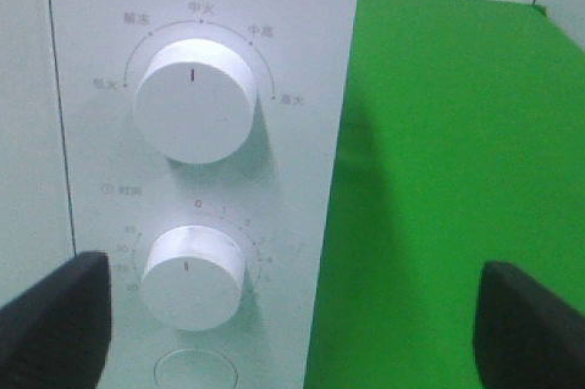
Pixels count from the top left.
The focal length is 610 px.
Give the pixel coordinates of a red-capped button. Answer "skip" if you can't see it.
skip
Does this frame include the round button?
yes
